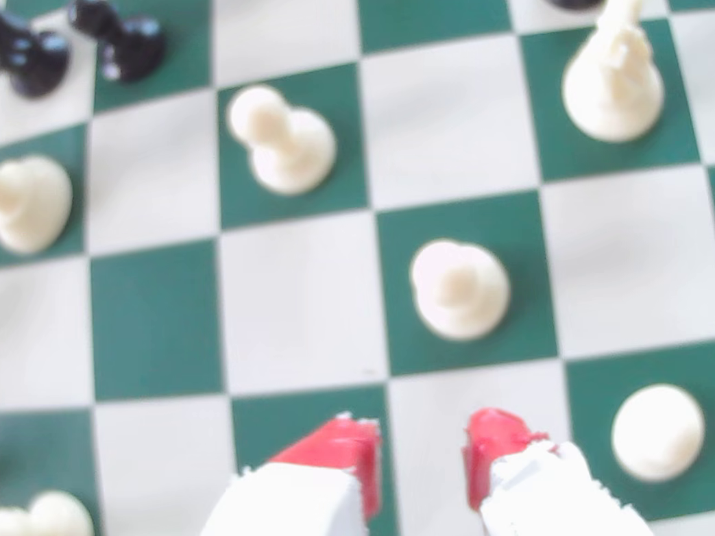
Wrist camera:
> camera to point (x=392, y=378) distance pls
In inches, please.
Approximately 7.2 inches.
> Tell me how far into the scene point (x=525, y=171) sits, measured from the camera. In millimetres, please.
Approximately 183 millimetres.
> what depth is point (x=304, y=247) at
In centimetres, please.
Approximately 19.3 centimetres.
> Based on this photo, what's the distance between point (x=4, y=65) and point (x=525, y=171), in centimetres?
Approximately 13.9 centimetres.
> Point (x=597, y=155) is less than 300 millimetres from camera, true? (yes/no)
Yes.
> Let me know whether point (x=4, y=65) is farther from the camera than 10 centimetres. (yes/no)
Yes.
